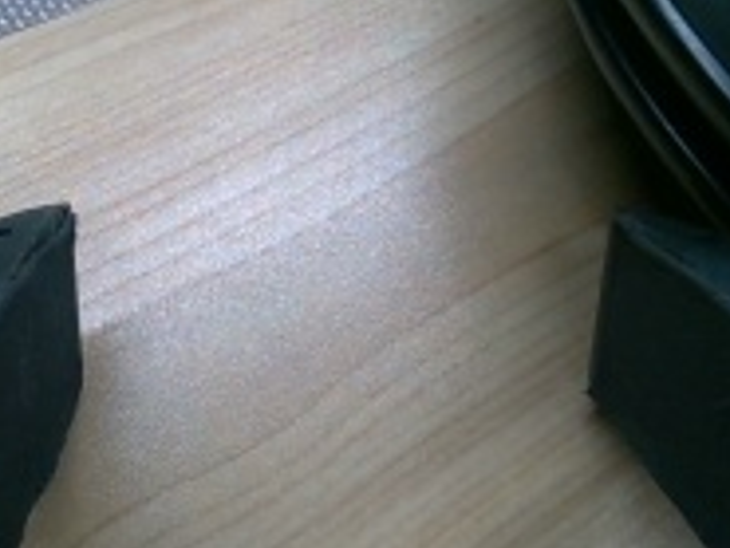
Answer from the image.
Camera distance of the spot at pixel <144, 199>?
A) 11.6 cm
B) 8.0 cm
A
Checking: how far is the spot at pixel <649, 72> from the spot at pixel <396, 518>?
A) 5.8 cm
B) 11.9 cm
A
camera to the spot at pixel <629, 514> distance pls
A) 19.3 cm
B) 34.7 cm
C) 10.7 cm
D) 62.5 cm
C
